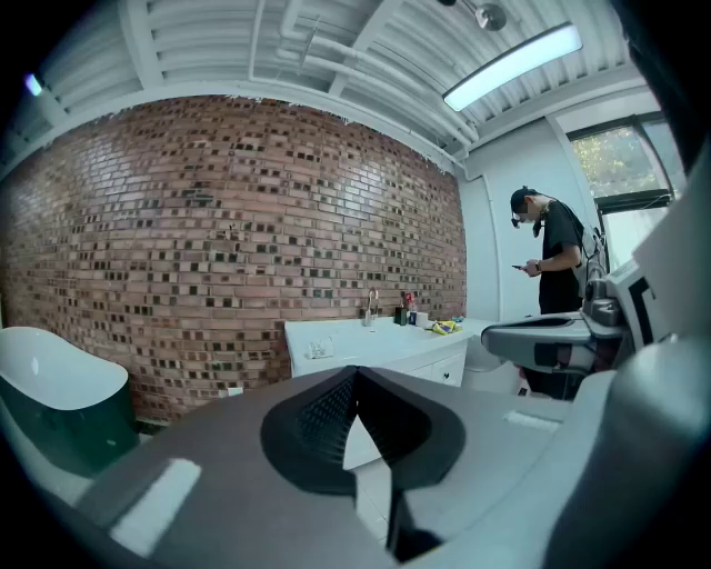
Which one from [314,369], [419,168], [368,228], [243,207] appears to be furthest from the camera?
[419,168]

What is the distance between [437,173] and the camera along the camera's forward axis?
1.604m

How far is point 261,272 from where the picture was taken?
0.852 meters

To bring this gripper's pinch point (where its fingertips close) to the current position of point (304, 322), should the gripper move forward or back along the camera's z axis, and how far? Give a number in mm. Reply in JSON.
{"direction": "forward", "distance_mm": 835}

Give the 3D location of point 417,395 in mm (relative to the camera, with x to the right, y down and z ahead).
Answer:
(27, 49, 64)

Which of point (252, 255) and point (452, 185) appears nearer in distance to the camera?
point (252, 255)

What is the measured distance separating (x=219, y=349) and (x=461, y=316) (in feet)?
7.109

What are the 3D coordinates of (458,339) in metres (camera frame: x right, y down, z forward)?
(0.573, 0.309, 0.821)

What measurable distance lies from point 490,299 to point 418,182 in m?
1.420

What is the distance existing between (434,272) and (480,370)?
92.6cm

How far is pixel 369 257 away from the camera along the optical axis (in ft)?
3.795

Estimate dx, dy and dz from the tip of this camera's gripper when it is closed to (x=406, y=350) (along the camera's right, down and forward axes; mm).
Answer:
(199, 217, 528)

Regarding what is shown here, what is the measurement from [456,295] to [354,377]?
1.881m

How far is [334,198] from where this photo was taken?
105.1cm

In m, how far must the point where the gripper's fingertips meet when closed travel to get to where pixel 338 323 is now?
0.932

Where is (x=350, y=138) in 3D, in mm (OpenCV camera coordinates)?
(-36, -1194, 1118)

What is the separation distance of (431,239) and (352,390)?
5.336 ft

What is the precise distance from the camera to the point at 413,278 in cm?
134.6

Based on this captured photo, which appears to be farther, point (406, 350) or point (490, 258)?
point (490, 258)

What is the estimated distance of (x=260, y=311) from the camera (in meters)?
0.845

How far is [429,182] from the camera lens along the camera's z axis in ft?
4.972

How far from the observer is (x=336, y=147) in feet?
3.478

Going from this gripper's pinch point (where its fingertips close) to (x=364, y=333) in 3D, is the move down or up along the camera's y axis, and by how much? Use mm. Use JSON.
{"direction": "down", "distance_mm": 248}

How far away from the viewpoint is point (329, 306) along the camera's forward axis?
1.023 m

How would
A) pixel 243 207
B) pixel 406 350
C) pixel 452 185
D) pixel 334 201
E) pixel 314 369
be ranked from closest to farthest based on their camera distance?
pixel 314 369 < pixel 406 350 < pixel 243 207 < pixel 334 201 < pixel 452 185

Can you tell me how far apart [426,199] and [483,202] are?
2.647ft
